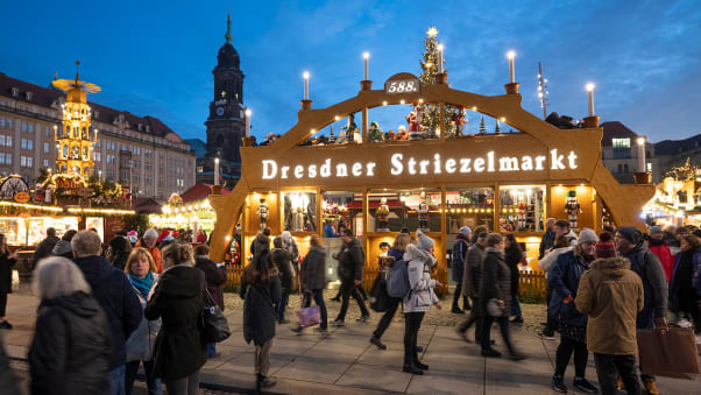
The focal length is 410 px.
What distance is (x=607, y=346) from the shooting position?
4.00 meters

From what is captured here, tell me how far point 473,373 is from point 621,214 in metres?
6.90

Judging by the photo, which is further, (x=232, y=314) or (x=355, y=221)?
(x=355, y=221)

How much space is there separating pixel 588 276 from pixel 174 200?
20819mm

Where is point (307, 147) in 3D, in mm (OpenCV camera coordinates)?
(-1253, -1476, 12180)

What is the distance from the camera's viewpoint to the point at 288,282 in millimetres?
8273

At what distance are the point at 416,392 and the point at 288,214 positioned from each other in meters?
8.82

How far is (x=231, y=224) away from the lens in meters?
12.5

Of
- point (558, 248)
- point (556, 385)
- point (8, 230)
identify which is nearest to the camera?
point (556, 385)

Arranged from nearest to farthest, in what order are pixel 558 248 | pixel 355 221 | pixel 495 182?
pixel 558 248, pixel 495 182, pixel 355 221

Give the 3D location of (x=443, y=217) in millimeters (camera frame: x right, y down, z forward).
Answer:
(2456, 525, 10961)

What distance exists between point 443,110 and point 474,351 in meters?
6.45

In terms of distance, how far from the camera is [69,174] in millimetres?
23156

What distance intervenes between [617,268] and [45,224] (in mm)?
23584

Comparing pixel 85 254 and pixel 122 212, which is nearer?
pixel 85 254

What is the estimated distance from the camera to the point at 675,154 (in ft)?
250

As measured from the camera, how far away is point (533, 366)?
5.80 metres

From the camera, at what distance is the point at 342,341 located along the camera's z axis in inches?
279

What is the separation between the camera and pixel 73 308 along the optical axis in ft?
9.19

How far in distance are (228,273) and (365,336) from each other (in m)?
5.79

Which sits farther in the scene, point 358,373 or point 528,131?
point 528,131

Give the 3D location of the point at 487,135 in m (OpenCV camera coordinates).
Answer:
(3.62, -1.63, 10.93)

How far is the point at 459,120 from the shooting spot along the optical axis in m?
12.5
